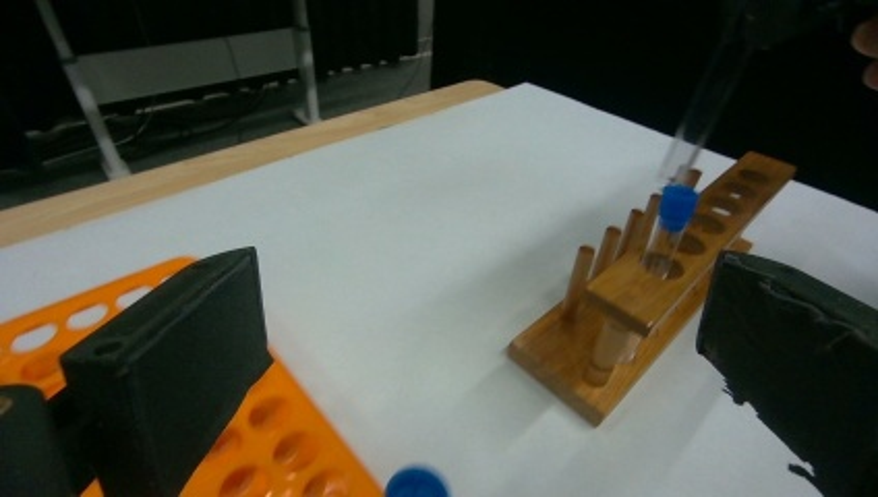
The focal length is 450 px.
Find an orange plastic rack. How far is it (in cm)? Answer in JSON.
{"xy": [282, 454], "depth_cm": 18.8}
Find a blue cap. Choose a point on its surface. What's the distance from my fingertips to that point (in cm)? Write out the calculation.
Where the fingertips would meet: pixel (477, 279), depth ≈ 11.4 cm
Blue cap: pixel (678, 203), depth ≈ 21.4 cm
Ahead = object depth - fingertip depth = 21.4 - 11.4 = 10.0 cm
Right of the fingertips ≈ 10.5 cm
Down from the fingertips ≈ -2.9 cm
Distance = √(ahead² + right² + down²) = √(10.0² + 10.5² + (-2.9)²) = 14.8 cm
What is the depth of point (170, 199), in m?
0.401
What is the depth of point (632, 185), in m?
0.473
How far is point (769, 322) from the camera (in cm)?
7.0
